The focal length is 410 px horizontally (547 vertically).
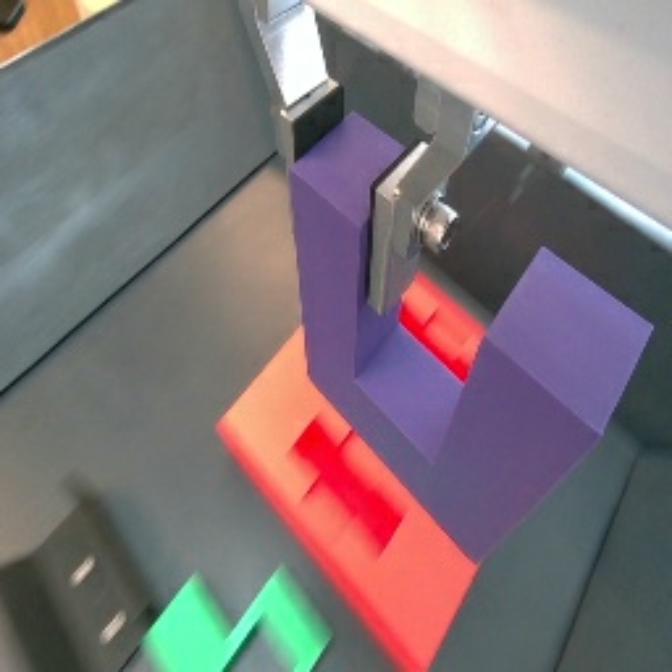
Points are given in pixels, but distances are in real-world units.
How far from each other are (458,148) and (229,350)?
400 mm

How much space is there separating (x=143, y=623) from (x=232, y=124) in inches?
18.33

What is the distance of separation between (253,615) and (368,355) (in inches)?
9.50

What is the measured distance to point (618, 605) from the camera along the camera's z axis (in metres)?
0.345

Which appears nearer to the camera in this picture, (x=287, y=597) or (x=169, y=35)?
(x=287, y=597)

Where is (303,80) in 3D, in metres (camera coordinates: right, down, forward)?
(-0.008, -0.062, 0.132)

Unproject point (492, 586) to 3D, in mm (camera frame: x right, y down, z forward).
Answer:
(151, 174, 374)

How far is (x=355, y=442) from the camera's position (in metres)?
0.379

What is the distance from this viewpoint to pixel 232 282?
20.16 inches

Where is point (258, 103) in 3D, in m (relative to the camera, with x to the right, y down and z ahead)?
(-0.101, -0.253, 0.592)

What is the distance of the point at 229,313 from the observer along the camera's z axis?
493 millimetres

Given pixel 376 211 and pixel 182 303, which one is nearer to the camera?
pixel 376 211

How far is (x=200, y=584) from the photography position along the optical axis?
14.64 inches

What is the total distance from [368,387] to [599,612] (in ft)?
1.042

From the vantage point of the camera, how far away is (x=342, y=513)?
34.8 cm

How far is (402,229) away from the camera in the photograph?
117mm

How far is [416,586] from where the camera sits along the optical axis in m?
0.324

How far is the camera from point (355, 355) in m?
0.171

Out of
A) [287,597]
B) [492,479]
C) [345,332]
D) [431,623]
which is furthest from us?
[287,597]

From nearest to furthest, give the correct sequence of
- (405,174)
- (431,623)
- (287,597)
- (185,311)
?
1. (405,174)
2. (431,623)
3. (287,597)
4. (185,311)

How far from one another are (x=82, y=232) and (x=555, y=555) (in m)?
0.570

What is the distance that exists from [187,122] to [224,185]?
75 mm
